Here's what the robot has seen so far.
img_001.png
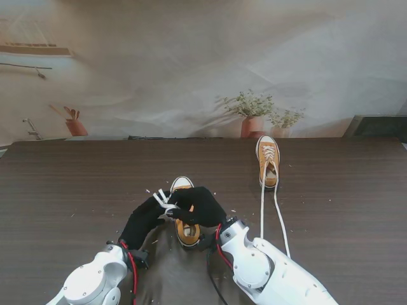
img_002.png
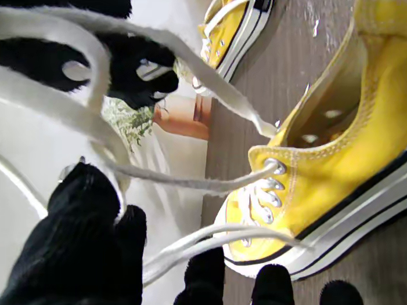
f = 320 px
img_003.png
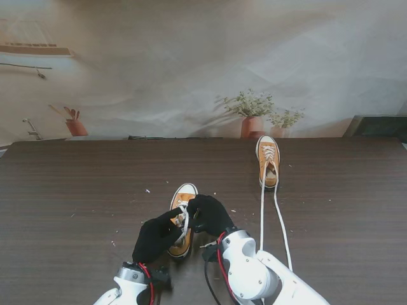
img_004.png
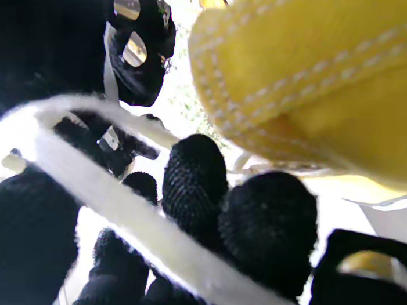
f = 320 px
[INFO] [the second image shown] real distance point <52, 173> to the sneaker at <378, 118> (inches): 18.9
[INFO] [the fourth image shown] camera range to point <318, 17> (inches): 1.9
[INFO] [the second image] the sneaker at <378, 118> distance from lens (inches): 4.4
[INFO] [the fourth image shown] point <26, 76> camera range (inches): 5.1
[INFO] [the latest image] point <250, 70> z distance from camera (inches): 2.1
